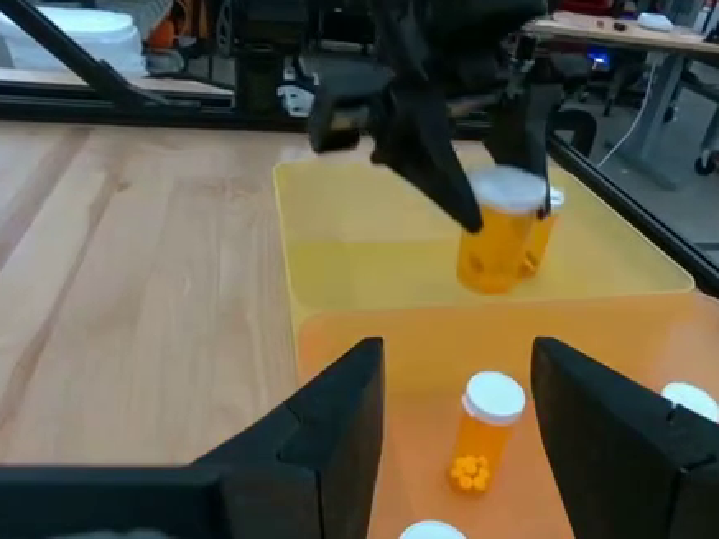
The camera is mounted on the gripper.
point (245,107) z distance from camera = 63.0 cm
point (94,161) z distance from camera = 52.9 cm
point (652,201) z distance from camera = 265.2 cm
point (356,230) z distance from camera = 44.3 cm
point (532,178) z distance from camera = 31.0 cm
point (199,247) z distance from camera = 42.2 cm
